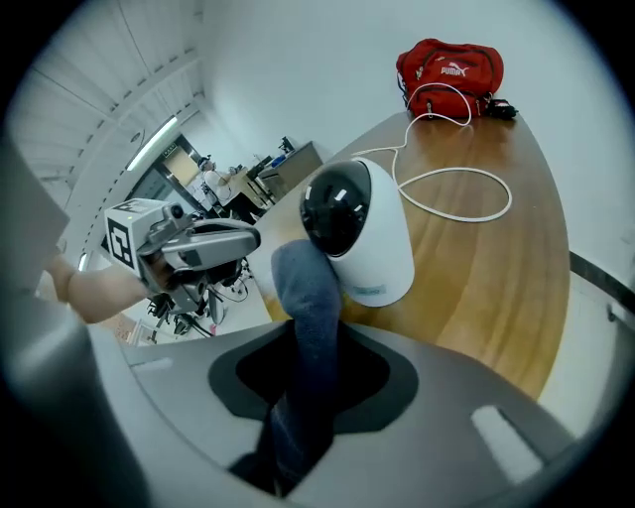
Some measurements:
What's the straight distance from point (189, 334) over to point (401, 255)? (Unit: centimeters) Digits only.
293.0
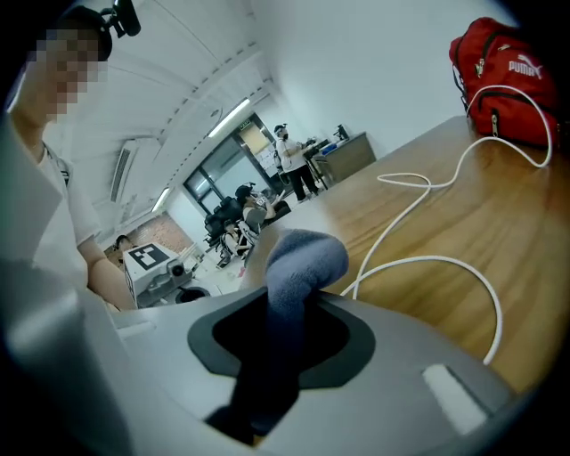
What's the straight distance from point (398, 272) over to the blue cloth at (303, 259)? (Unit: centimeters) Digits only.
11.5
